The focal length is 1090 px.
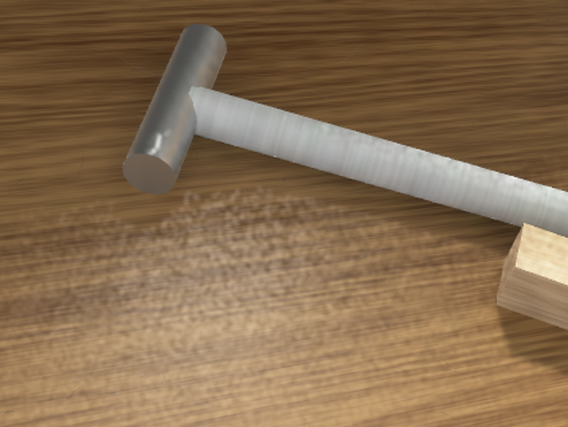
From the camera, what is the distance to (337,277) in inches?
21.40

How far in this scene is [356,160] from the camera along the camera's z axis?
575 millimetres

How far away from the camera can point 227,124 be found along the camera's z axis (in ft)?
1.889

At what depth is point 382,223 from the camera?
1.886 feet

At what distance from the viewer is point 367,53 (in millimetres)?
672

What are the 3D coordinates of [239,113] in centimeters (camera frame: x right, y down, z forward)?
(-2.3, -5.2, 57.6)

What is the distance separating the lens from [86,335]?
49.4 centimetres

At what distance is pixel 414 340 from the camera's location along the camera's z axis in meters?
0.525

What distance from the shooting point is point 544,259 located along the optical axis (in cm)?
53.6

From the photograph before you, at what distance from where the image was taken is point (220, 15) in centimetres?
66.9
